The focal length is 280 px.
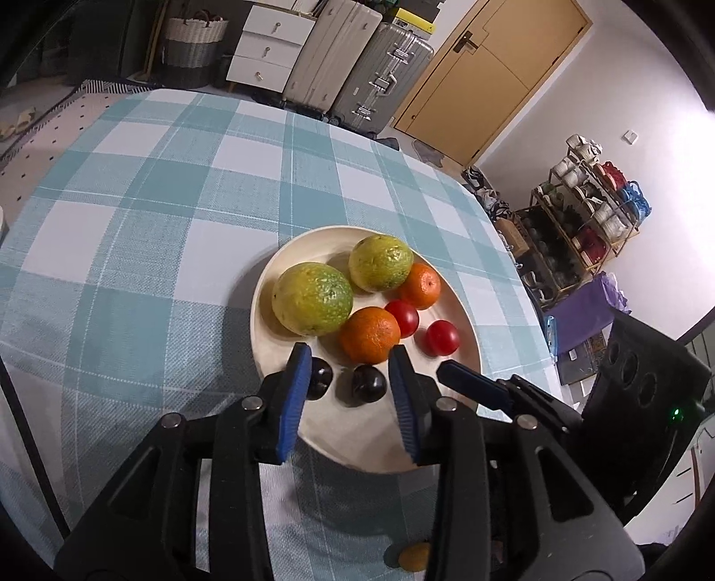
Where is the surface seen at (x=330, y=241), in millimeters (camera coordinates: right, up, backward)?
(-17, 31, -225)

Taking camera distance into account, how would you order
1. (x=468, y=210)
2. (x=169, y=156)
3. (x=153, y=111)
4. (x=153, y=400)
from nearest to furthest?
(x=153, y=400) < (x=169, y=156) < (x=153, y=111) < (x=468, y=210)

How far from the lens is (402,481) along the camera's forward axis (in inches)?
6.16

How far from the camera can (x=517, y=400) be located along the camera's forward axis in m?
0.15

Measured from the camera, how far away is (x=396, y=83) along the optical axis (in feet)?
4.03

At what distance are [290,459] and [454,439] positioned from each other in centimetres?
11.8

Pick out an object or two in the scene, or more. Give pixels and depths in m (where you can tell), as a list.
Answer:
- table [133, 223]: 0.164 m
- small yellow fruit [413, 556]
- plate [267, 286]: 0.173 m

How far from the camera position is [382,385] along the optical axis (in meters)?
0.17

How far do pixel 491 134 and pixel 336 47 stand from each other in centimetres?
166.5

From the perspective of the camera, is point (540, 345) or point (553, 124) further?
point (553, 124)

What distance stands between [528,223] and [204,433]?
75.91 inches

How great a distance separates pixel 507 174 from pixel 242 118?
2.37 meters

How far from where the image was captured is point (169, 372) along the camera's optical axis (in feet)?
0.43

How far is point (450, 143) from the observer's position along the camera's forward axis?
2116 millimetres

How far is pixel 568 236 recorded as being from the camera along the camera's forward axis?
4.036 feet

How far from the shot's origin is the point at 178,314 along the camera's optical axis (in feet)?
0.50

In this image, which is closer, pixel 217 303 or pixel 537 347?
pixel 217 303

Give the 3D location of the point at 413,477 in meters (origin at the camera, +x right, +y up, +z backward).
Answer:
(0.047, -0.147, -0.161)
